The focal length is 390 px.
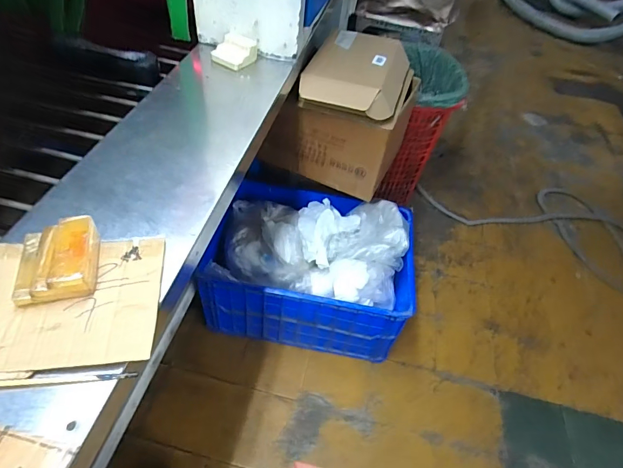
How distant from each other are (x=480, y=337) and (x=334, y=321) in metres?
0.61

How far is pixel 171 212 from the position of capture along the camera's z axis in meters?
0.57

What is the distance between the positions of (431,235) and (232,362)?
101.7 centimetres

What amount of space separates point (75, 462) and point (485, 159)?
2.35 meters

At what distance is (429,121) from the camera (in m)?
1.45

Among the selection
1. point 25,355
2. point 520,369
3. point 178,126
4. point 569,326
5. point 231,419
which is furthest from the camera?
point 569,326

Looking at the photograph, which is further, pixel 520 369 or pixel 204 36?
pixel 520 369

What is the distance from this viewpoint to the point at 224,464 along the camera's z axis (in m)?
1.05

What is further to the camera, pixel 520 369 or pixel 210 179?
pixel 520 369

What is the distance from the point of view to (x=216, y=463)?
3.433ft

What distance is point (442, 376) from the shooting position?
1308 mm

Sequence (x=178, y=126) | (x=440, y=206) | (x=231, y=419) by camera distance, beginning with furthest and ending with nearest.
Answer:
1. (x=440, y=206)
2. (x=231, y=419)
3. (x=178, y=126)

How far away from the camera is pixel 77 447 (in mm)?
366

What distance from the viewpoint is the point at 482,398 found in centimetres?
123.1

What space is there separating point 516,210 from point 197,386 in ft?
5.41

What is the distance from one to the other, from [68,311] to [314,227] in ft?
2.66

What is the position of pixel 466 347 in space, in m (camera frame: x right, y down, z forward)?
(0.547, 0.400, 1.376)

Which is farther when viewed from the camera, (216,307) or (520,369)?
(520,369)

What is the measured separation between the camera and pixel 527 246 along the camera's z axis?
178.3 centimetres

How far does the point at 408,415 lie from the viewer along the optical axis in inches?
48.37

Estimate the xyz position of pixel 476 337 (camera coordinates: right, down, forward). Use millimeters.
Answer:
(594, 372, 1400)

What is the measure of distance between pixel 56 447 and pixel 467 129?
2500 millimetres

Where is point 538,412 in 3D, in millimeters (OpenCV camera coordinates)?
(755, 592, 1295)
